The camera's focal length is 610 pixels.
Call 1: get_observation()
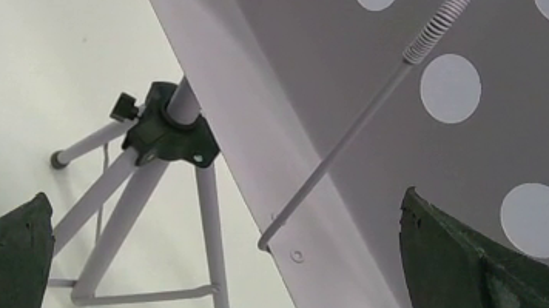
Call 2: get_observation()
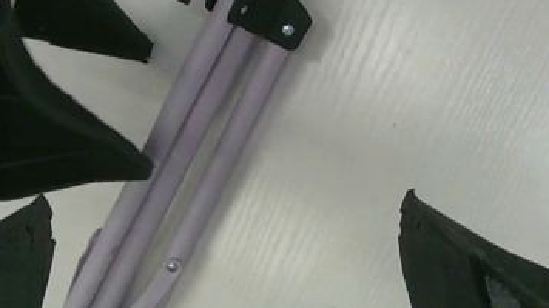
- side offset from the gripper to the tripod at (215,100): 0.5 inches to the left
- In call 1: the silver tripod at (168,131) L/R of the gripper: Left
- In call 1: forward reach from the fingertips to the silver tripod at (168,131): 6.1 inches
